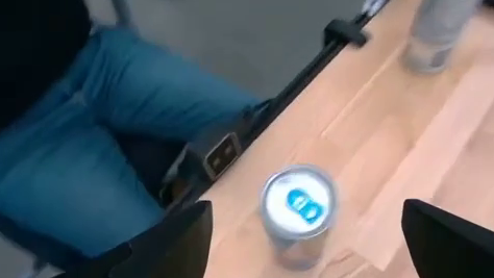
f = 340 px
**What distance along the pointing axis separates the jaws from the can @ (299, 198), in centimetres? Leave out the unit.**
10.3

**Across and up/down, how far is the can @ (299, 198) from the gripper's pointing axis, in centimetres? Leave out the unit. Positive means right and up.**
(0.2, -4.9)

